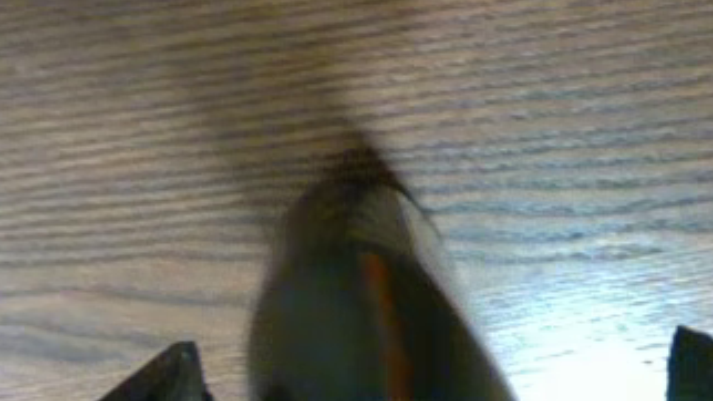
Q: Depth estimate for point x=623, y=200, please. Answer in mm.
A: approx. 160 mm
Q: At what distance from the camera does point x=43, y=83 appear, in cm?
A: approx. 15.2 cm
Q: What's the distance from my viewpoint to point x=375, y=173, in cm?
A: approx. 15.8 cm
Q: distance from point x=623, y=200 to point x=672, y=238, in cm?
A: approx. 1.5 cm
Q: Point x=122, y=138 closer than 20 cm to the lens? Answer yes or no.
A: yes
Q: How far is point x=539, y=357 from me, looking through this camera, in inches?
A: approx. 6.7 in
